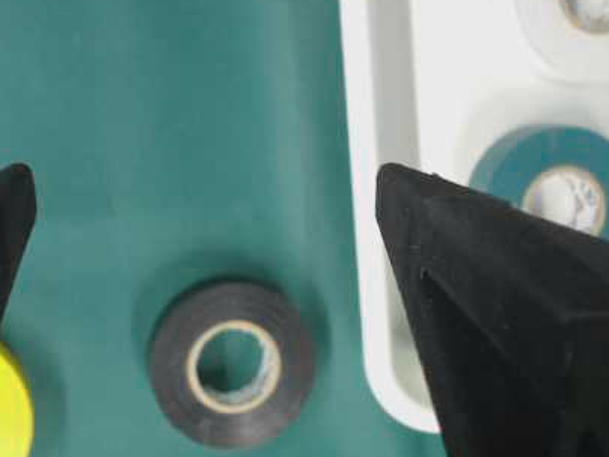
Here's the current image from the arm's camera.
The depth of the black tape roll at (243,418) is 38.7cm.
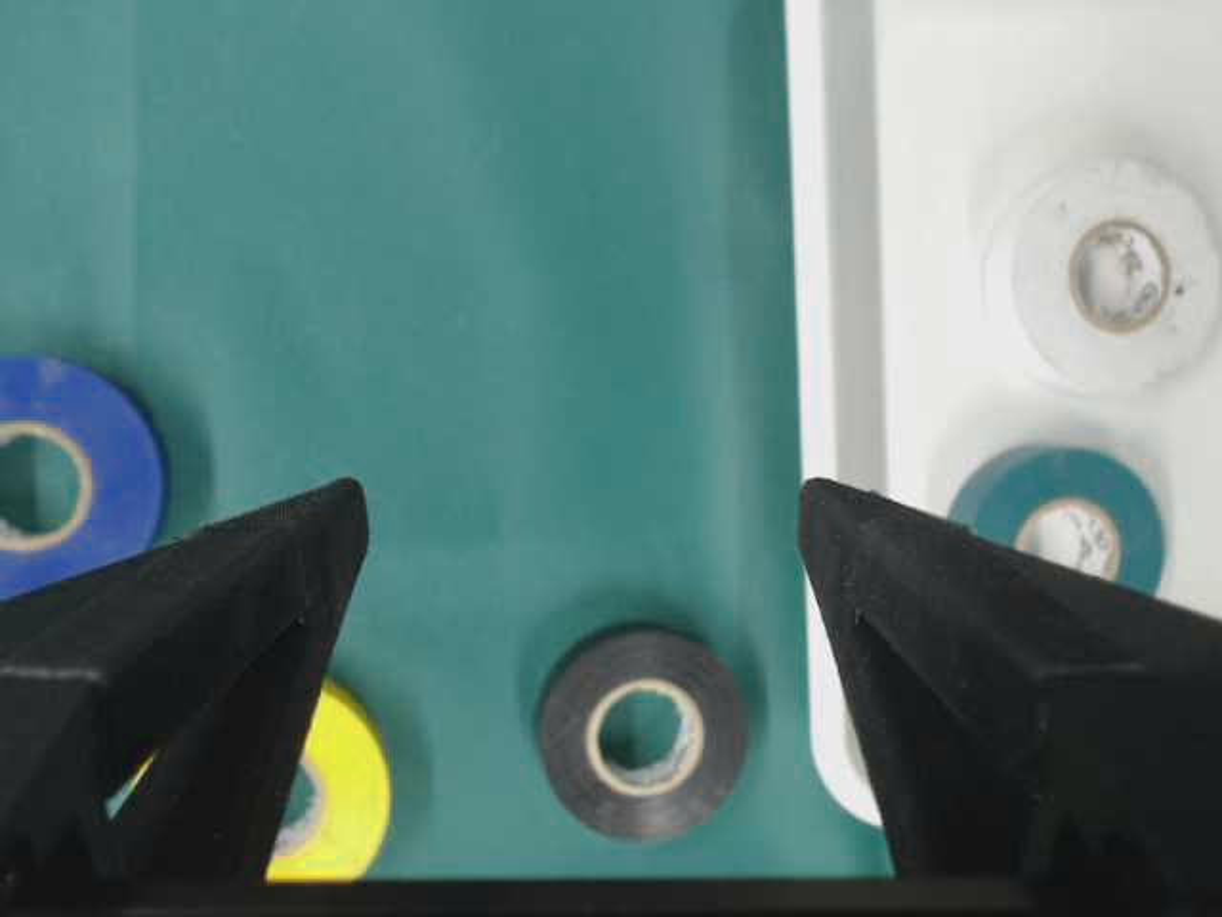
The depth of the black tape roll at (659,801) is 38.9cm.
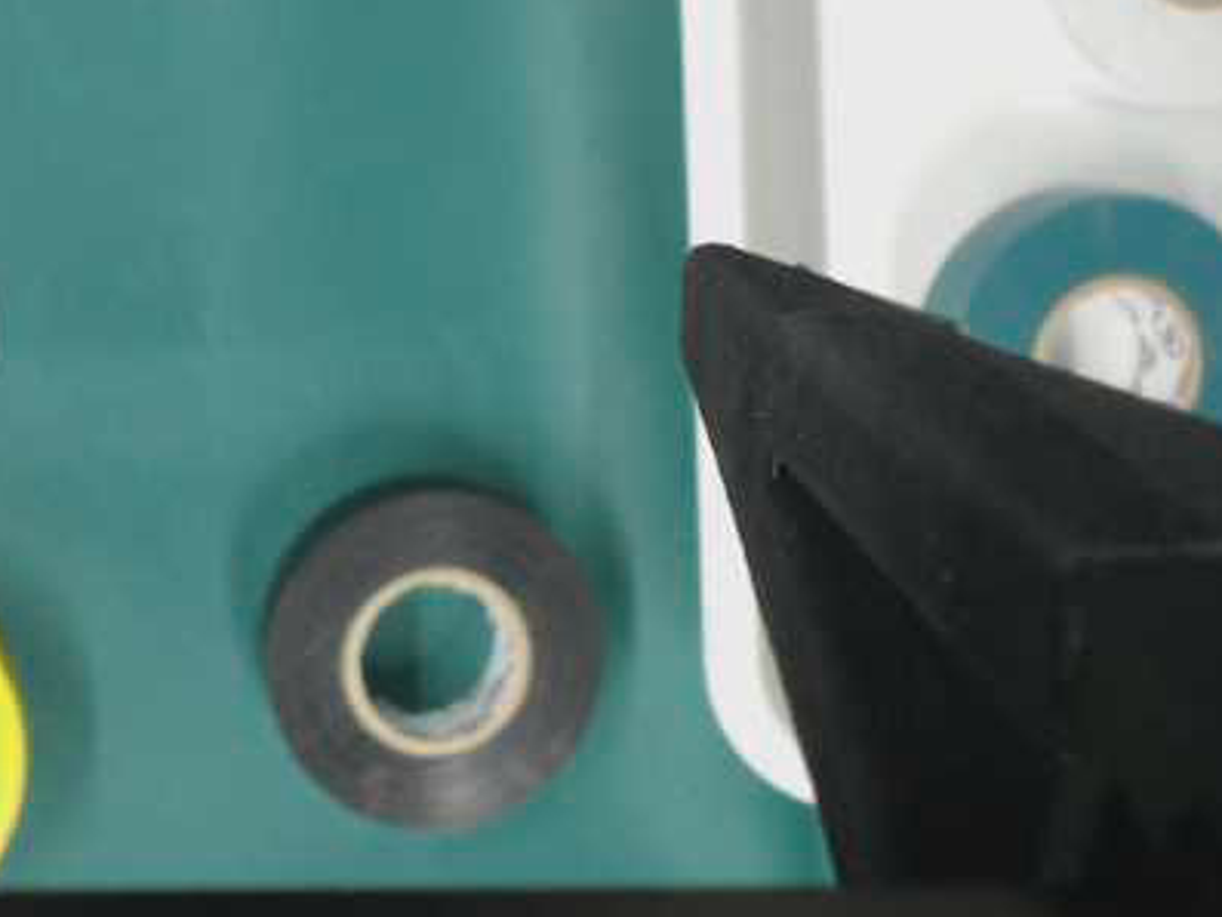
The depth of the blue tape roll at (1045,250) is 39.8cm.
